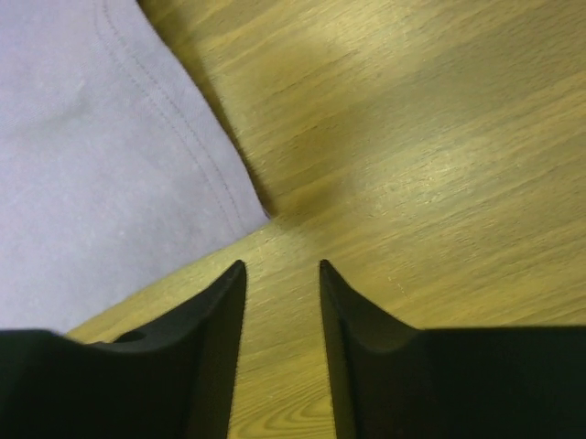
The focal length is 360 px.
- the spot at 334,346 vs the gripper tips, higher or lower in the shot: Lower
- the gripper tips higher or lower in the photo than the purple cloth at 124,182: Lower
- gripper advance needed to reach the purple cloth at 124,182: 2 in
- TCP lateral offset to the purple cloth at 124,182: Left: 3 in
